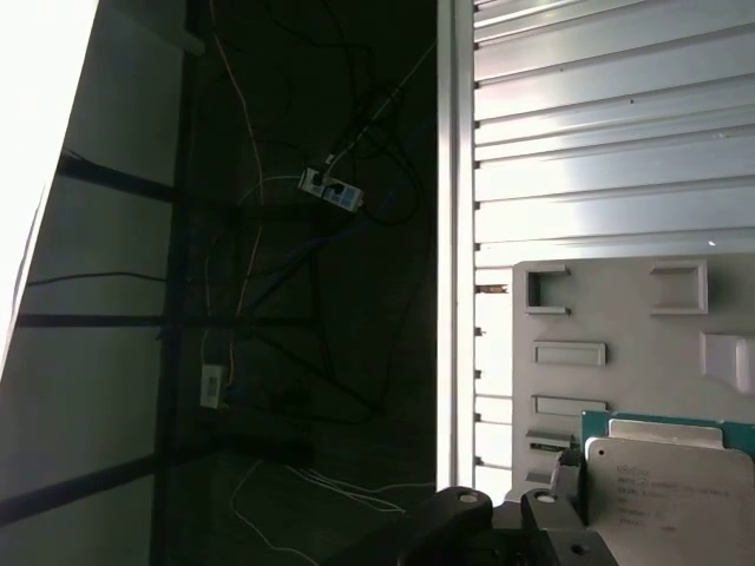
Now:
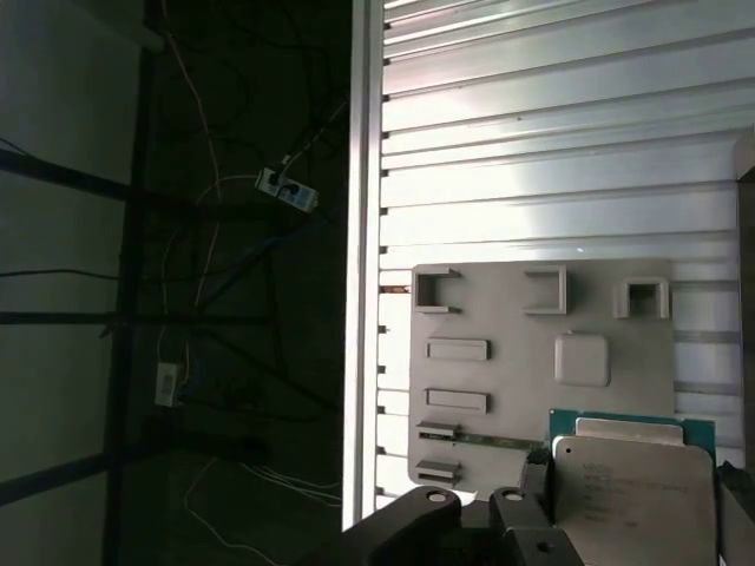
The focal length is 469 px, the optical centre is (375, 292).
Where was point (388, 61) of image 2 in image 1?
[478, 46]
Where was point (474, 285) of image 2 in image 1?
[589, 284]
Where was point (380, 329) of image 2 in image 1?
[476, 331]
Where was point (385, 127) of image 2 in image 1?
[477, 116]
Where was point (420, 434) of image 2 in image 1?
[531, 445]
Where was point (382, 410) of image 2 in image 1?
[479, 418]
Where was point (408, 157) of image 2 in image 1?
[504, 147]
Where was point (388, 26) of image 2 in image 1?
[477, 8]
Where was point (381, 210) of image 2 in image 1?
[475, 204]
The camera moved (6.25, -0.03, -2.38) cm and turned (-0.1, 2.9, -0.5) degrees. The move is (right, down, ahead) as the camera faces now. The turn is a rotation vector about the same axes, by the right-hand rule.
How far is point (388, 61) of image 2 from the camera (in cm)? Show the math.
Match in image 1: (478, 46)
Lens distortion: small
Without the rotation = (478, 46) rotated by (0.1, -2.9, 0.5) degrees = (456, 48)
Disparity in x = 456 - 388 = 68 px
Pixels from centre = 456 - 375 = 81 px
Depth = (focal length * move right - pixels from centre * move ahead) / disparity = (469 * 6.25 - 81 * (-2.38)) / 68 = (2931.25 - (-192.78)) / 68 = 3124.03 / 68 = 45.9 cm
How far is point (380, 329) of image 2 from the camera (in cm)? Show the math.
Match in image 1: (476, 331)
Lens distortion: small
Without the rotation = (476, 331) rotated by (0.1, -2.9, 0.5) degrees = (451, 331)
Disparity in x = 451 - 380 = 71 px
Pixels from centre = 451 - 375 = 76 px
Depth = (focal length * move right - pixels from centre * move ahead) / disparity = (469 * 6.25 - 76 * (-2.38)) / 71 = (2931.25 - (-180.88)) / 71 = 3112.13 / 71 = 43.8 cm
